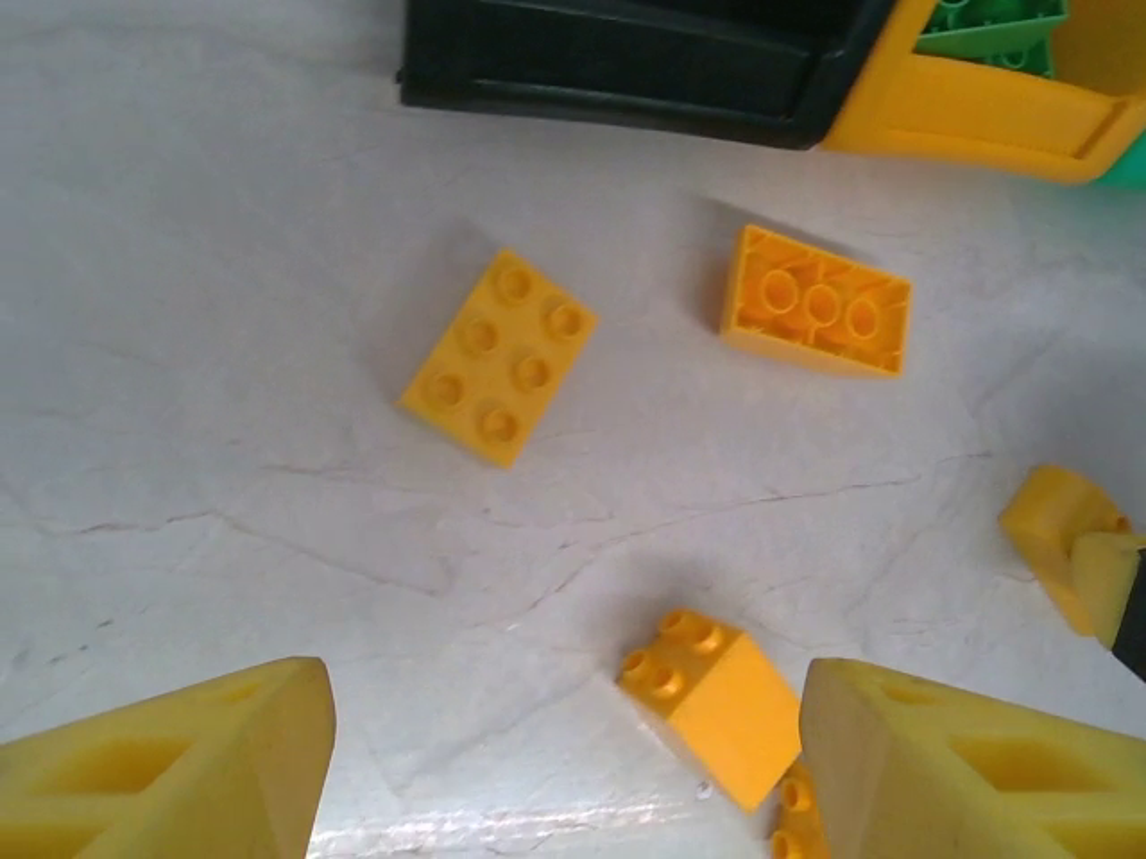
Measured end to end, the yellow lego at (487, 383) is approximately five centimetres.
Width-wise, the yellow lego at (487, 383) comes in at three centimetres.
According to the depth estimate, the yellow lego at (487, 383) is eighteen centimetres from the camera.
